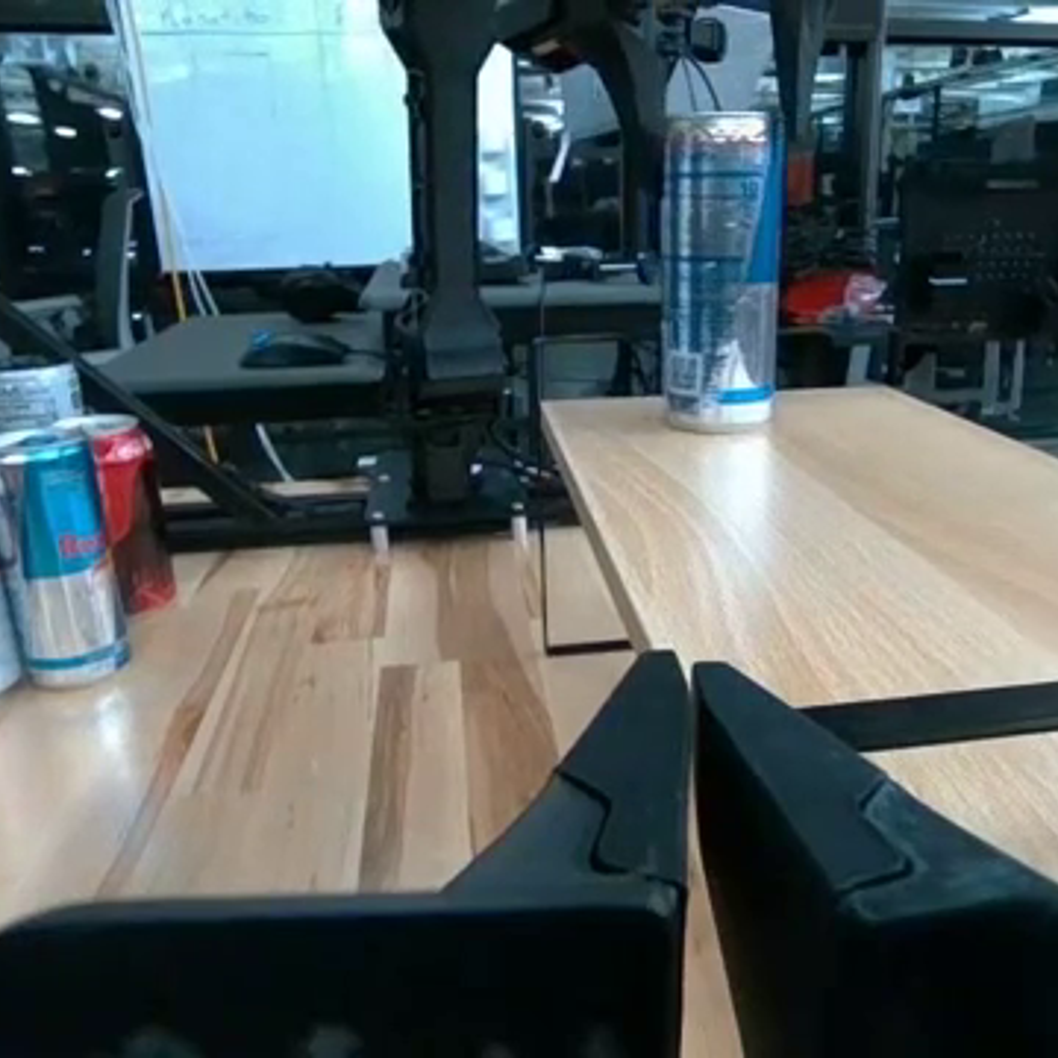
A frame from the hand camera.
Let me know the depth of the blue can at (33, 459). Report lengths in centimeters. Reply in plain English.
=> The estimated depth of the blue can at (33, 459) from the camera is 49.4 centimeters.
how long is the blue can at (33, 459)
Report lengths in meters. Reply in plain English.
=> The estimate for the length of the blue can at (33, 459) is 0.140 meters.
